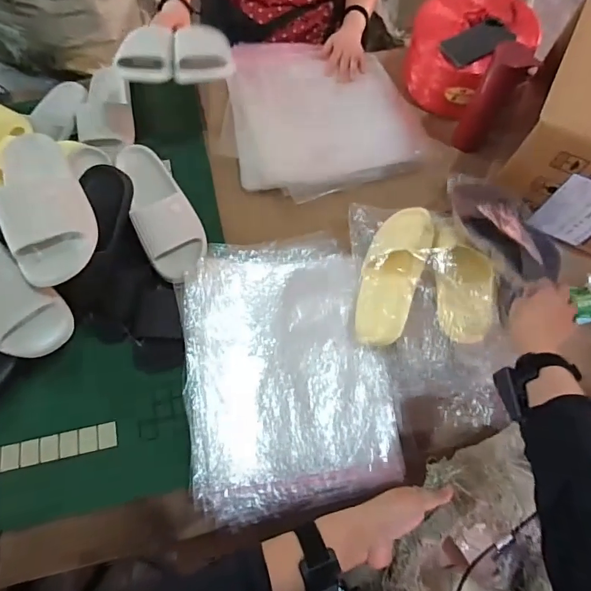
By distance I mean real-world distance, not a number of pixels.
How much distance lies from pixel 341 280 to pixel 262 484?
0.36 metres

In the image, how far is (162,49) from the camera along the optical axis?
74.4cm

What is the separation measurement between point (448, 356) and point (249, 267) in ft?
1.19

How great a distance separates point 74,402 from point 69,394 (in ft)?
0.05

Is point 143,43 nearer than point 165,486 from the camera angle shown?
No

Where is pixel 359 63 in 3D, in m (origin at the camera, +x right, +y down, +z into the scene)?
(0.142, -0.519, 0.947)

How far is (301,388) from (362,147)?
0.50 m

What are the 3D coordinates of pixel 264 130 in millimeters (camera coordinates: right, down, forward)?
(-61, -324, 828)

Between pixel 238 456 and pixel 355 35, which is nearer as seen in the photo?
pixel 238 456

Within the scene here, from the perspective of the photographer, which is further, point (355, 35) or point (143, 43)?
point (355, 35)

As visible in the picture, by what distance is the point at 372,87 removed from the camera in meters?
0.92

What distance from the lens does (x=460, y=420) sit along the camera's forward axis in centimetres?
69.8

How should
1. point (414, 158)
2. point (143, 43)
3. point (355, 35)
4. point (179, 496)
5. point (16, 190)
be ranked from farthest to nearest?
point (355, 35)
point (414, 158)
point (143, 43)
point (179, 496)
point (16, 190)

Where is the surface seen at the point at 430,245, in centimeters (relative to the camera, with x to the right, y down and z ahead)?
(22.8, -8.4, 71.7)

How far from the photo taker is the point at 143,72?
27.71 inches

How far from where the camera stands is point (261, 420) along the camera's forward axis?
0.68m

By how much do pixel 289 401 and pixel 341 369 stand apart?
10.1 cm

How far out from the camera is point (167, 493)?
25.89 inches

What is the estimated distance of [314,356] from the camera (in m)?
0.72

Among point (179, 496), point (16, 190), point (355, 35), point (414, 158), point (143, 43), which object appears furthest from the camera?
point (355, 35)

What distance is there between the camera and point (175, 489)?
2.169ft

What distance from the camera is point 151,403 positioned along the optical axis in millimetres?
698

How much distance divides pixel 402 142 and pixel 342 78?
21.3 cm
